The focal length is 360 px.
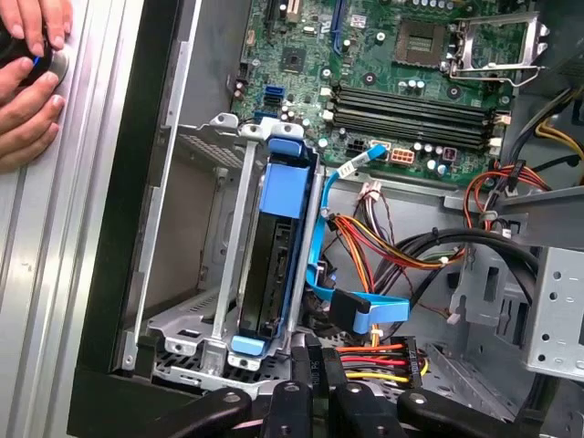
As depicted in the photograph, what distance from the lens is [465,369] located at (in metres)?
0.29

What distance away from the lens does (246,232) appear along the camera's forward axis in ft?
0.65

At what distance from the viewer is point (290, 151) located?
0.602ft

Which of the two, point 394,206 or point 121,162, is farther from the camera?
point 394,206

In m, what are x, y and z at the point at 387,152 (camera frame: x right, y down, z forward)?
(0.082, -0.061, 0.310)

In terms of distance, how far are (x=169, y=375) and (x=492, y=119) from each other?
1.001 ft

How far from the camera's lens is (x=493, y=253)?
270 millimetres

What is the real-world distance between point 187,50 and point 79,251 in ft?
0.89

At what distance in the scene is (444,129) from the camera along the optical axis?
12.28 inches

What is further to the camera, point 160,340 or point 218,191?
point 218,191

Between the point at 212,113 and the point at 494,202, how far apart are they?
244 millimetres

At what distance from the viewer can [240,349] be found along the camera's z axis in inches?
7.18

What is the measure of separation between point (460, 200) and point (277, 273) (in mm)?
207

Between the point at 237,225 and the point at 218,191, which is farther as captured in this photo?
the point at 218,191

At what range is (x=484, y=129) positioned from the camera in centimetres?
30.5

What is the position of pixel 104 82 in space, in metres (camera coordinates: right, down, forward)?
(-0.192, -0.145, 0.366)

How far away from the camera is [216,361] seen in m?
0.19

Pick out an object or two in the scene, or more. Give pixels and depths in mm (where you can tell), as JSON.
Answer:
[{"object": "blue data cable", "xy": [365, 310]}, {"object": "metal drive cage", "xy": [212, 275], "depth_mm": 348}, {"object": "disk", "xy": [275, 260], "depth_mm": 192}]
